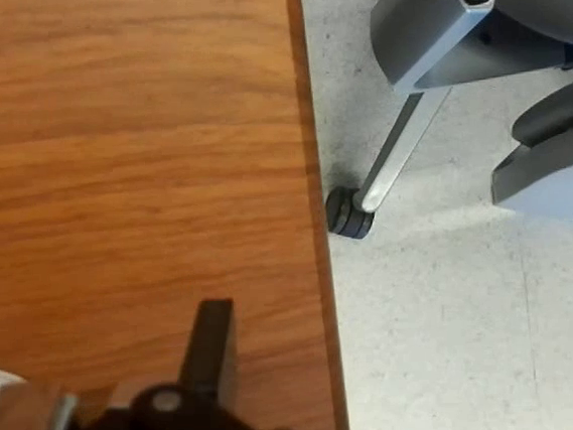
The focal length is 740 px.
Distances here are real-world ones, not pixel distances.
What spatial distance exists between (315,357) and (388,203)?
32.26 inches

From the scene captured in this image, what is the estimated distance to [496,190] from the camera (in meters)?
0.56

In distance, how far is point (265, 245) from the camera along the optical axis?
229mm

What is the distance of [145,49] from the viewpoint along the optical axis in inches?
8.49

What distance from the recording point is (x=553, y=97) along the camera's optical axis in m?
0.46

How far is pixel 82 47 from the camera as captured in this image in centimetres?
21.2

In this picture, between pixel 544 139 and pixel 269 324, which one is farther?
pixel 544 139

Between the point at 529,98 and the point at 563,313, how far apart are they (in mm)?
337

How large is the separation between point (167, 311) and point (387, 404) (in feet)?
2.99

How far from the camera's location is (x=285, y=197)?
0.23m

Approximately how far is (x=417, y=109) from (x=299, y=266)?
0.70 metres

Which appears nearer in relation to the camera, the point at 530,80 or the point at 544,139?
the point at 544,139

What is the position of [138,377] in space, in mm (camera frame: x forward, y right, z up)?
(224, -45, -49)

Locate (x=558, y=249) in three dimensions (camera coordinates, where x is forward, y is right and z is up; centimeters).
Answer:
(110.9, 41.3, -5.2)

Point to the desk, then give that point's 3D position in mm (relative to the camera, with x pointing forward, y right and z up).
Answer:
(43, 184), at (214, -69, 8)

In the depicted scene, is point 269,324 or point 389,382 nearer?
point 269,324

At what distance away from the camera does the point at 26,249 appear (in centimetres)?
21.5

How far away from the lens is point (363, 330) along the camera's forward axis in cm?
105.8
